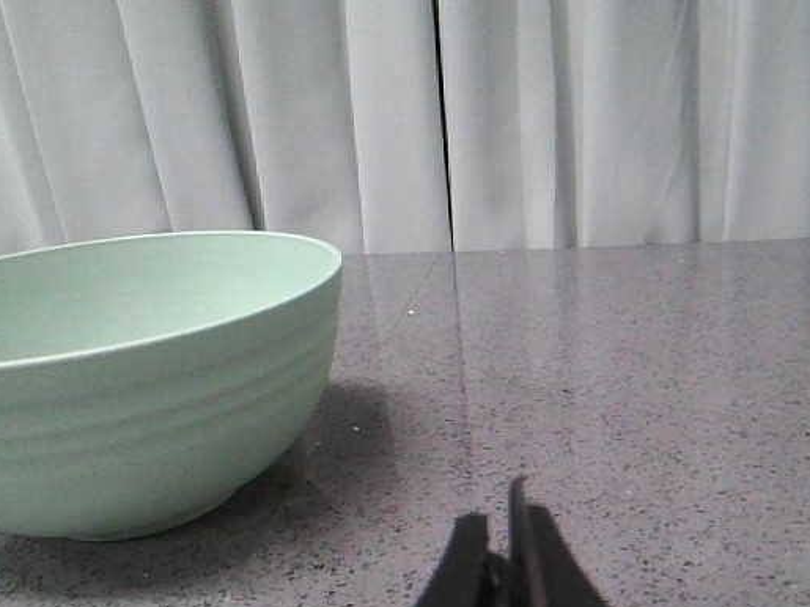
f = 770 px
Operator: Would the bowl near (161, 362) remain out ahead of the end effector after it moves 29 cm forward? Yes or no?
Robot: no
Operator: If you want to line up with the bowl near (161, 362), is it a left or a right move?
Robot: Left for the bowl near (161, 362).
